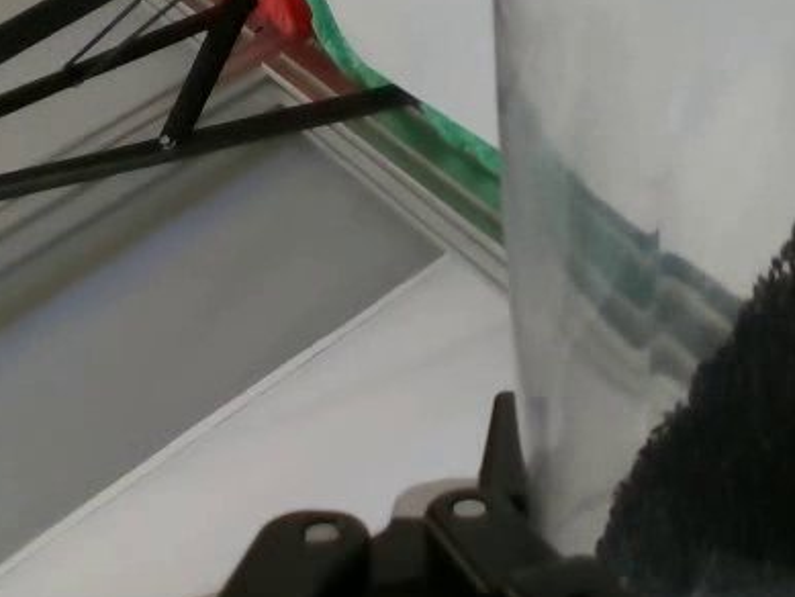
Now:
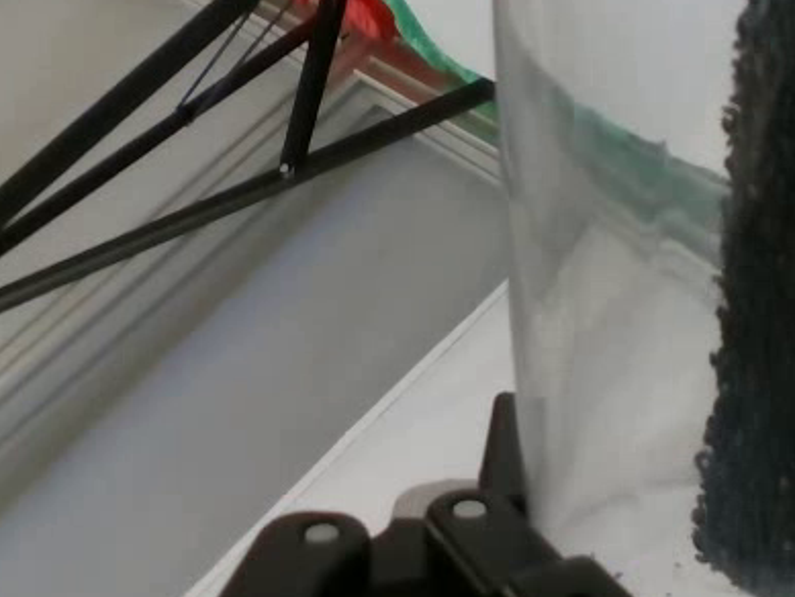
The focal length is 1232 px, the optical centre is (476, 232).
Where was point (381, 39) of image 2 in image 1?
[295, 38]
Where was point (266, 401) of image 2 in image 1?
[104, 387]
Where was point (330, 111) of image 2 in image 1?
[226, 102]
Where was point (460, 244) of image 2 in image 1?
[338, 257]
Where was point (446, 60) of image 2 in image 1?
[359, 66]
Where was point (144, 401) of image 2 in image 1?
out of view
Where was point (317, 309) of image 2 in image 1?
[176, 300]
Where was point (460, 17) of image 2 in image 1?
[375, 15]
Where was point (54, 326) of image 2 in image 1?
out of view
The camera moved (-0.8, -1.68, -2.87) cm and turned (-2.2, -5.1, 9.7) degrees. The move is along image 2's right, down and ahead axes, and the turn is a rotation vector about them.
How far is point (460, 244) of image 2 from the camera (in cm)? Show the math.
In image 1: (338, 257)
Lens distortion: small
Without the rotation = (338, 257) rotated by (2.2, 5.1, -9.7) degrees = (450, 223)
Parallax in y = 223 - 244 = -21 px
Pixels from centre = 223 - 232 = -9 px
Depth = (focal length * move down - pixels from centre * move ahead) / parallax = (1232 * (-1.68) - (-9) * (-2.87)) / (-21) = (-2069.76 - 25.83) / (-21) = -2095.59 / (-21) = 99.8 cm
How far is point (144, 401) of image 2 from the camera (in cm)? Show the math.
In image 1: out of view, so can't triangulate
Estimated depth ~ 104.9 cm
